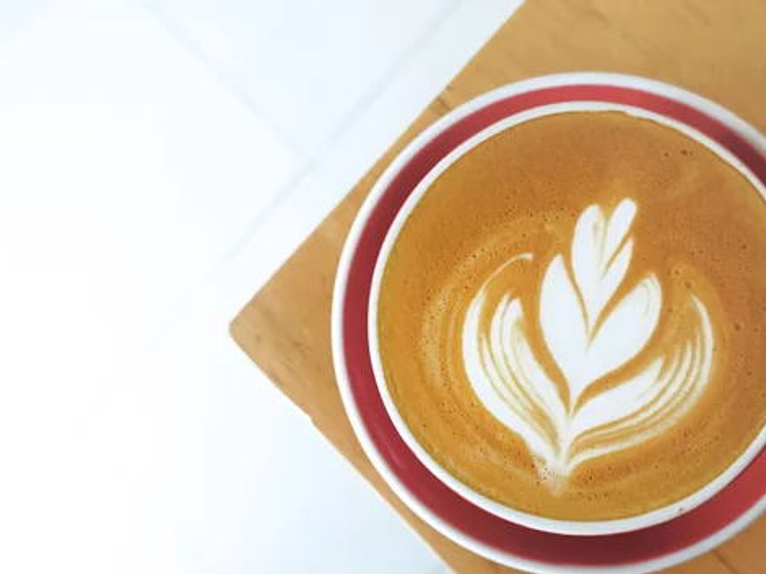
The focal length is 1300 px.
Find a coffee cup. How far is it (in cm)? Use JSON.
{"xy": [594, 317], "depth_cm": 35.5}
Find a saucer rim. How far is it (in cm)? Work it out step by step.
Pixel: (542, 565)
Endpoints: (469, 545), (713, 106)
Size in pixels = sqrt((713 - 469)**2 + (545 - 106)**2) = 502 px
Actual size ~ 14.2 cm
Depth = focal length * actual size / size in pixels = 1300 * 14.2 / 502 = 36.8 cm
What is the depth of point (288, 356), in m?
0.406
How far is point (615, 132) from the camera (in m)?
0.354
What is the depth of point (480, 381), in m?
0.356
